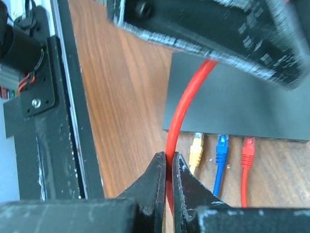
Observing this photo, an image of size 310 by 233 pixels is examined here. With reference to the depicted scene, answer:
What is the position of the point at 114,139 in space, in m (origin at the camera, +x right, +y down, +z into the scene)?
(-0.056, 0.032, 0.349)

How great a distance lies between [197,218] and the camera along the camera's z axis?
0.116 feet

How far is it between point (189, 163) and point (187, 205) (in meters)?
0.212

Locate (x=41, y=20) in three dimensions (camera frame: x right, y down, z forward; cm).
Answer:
(-19.7, -16.7, 44.8)

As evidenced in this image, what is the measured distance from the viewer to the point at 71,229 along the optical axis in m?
0.032

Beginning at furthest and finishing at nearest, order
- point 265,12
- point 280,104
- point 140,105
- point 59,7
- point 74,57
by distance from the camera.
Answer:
point 59,7 > point 74,57 > point 140,105 > point 280,104 > point 265,12

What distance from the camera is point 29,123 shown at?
0.414 m

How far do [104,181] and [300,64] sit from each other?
0.300m

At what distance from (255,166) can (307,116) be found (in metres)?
0.077

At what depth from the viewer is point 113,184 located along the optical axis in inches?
13.16

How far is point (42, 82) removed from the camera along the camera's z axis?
0.413 meters

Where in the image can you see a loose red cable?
(183,103)

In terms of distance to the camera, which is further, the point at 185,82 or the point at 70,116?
the point at 70,116

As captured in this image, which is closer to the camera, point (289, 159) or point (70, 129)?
point (289, 159)

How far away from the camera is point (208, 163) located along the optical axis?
288 millimetres

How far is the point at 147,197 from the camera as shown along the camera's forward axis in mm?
80

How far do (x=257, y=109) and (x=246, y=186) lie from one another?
0.284 ft

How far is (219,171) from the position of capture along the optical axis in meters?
0.268

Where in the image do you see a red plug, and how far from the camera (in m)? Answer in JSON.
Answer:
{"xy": [248, 151], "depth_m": 0.256}
